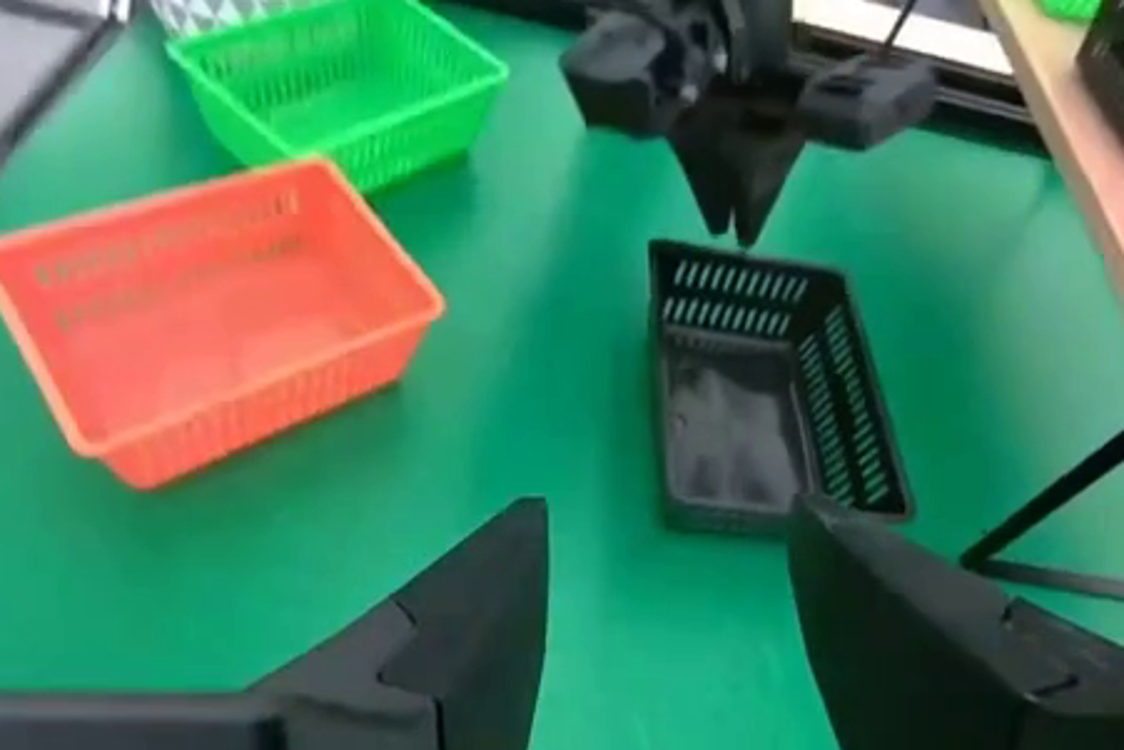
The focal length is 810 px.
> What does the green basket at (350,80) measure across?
Maybe 15.8 cm.
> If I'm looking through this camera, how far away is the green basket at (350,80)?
Roughly 50.8 cm.
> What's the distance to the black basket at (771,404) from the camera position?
42.8 cm or so.
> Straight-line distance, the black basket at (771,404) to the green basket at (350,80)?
Around 32.9 cm.
